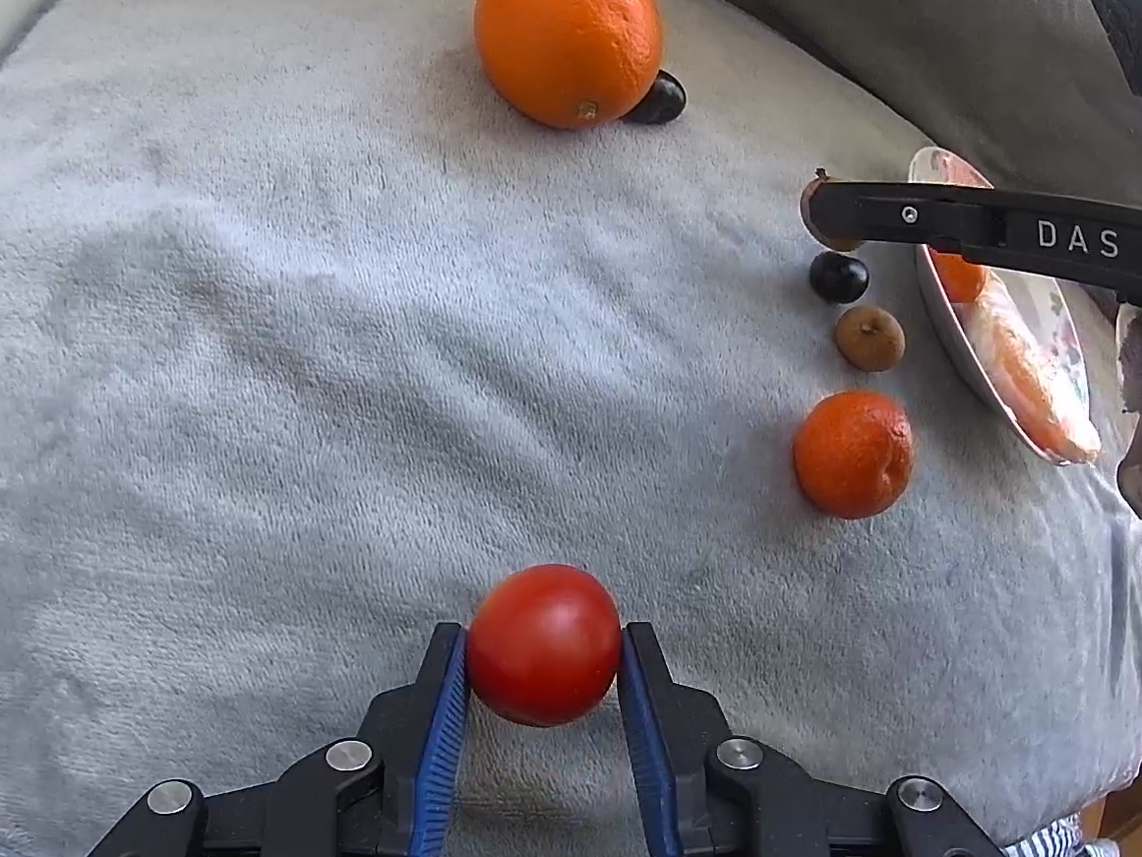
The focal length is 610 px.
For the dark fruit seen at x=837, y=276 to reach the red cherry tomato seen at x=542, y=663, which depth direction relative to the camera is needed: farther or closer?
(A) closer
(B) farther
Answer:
(A)
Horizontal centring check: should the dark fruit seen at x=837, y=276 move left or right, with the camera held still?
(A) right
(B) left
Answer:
(B)
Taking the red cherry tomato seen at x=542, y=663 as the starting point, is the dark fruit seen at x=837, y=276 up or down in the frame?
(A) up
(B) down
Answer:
(A)
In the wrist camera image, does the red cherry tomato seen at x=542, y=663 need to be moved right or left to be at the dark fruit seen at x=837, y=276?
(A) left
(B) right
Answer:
(B)
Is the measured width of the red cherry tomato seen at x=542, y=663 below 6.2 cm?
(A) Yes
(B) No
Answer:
(A)
